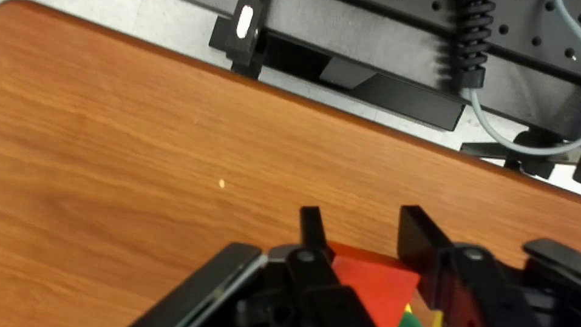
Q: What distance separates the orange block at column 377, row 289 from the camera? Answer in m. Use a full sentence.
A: The orange block at column 377, row 289 is at a depth of 0.15 m.
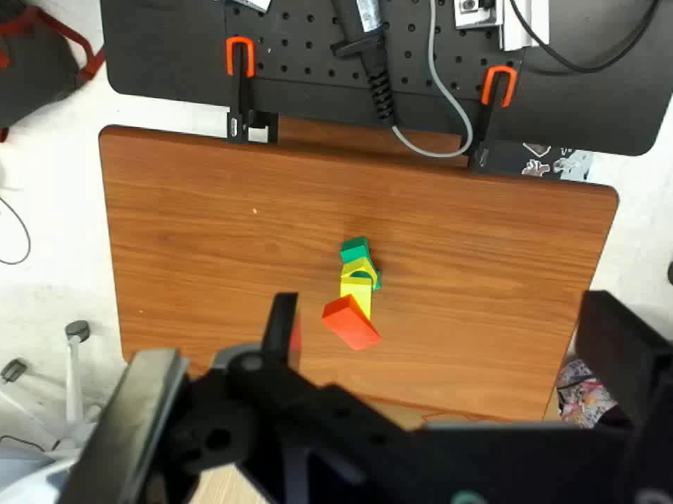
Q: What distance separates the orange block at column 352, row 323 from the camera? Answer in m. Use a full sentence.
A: The orange block at column 352, row 323 is at a depth of 0.48 m.
